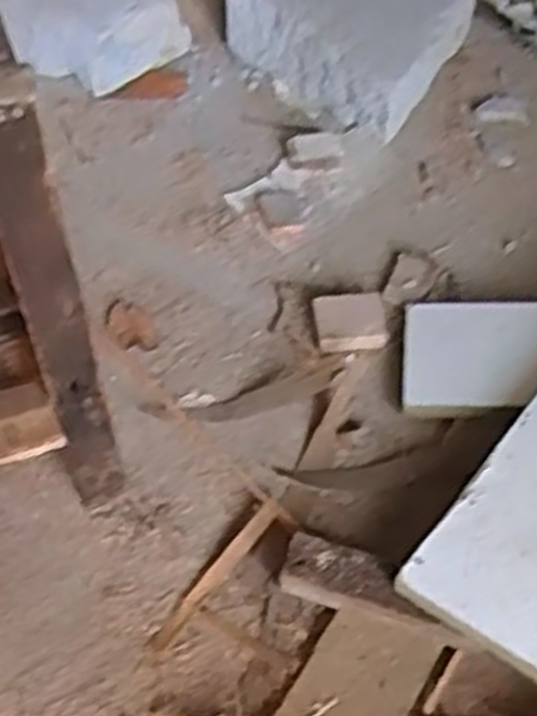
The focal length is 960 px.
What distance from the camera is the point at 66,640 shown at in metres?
0.621

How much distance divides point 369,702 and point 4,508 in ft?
0.935

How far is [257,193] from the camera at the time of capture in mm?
851

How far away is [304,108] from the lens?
92.2 cm

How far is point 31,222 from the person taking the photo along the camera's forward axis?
0.459m

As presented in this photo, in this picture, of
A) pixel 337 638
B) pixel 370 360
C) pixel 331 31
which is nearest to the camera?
pixel 337 638

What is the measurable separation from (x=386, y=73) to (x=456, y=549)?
44.8 centimetres

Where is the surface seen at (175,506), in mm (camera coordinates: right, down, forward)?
(-64, 105, 676)

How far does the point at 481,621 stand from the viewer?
0.570 meters

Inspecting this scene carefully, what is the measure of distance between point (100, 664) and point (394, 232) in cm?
42.5

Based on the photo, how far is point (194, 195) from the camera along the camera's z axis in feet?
2.795

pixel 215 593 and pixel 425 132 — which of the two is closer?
pixel 215 593

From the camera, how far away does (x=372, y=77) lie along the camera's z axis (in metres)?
0.861

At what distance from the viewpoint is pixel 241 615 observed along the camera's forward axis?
630mm

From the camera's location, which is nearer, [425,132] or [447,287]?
[447,287]

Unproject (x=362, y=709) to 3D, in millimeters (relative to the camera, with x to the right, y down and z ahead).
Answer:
(58, 218, 580)

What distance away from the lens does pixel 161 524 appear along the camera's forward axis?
66.7 cm

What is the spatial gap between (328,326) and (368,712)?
0.298 meters

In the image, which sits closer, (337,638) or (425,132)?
(337,638)

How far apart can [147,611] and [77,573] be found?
0.056 meters

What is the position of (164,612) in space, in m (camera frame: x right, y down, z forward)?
(-0.068, 0.169, 0.631)

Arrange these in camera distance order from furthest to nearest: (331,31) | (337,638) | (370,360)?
(331,31) > (370,360) > (337,638)

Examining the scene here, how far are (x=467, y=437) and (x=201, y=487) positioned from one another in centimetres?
19.5
